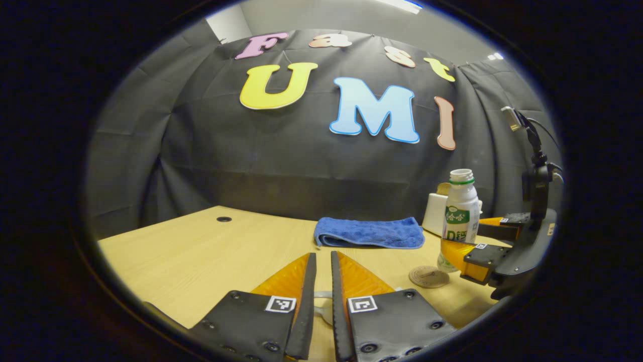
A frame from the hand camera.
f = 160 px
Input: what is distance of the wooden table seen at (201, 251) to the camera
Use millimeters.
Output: 274 mm
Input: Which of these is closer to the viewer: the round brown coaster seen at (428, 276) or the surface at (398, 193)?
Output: the round brown coaster seen at (428, 276)
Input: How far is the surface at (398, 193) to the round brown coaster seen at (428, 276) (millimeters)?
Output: 498 mm
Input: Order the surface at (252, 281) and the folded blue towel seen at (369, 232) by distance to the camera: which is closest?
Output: the surface at (252, 281)
